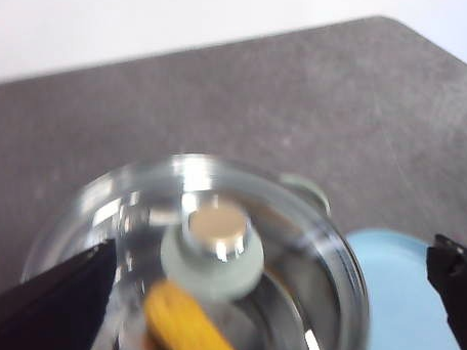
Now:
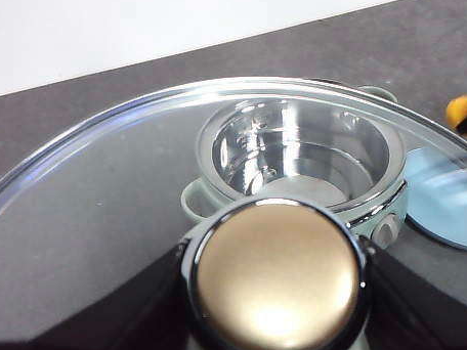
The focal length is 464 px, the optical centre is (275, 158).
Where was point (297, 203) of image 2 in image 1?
moved
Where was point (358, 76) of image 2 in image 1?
[250, 132]
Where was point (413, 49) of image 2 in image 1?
[306, 99]
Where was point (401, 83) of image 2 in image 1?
[301, 145]
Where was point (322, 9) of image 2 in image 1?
[197, 37]
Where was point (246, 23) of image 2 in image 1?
[98, 47]
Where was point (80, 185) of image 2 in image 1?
out of view
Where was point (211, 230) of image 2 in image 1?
moved
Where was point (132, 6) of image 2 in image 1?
out of view
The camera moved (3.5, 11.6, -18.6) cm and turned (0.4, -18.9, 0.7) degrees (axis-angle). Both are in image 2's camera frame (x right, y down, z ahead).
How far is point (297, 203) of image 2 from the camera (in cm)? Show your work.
Same point in image 1: it moved, so can't triangulate
Depth by eye ≈ 11.3 cm
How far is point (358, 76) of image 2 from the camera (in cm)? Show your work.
Same point in image 1: (250, 132)
Lens distortion: small
With the camera's turn undone = (250, 132) rotated by (-0.4, 18.9, -0.7) degrees = (406, 134)
Disparity in y = 134 - 76 = 58 px
Pixels from centre = 134 - 158 = -24 px
Depth = (focal length * move down - pixels from centre * move ahead) / disparity = (464 * 11.6 - (-24) * (-18.6)) / 58 = (5382.4 - 446.4) / 58 = 4936 / 58 = 85.1 cm
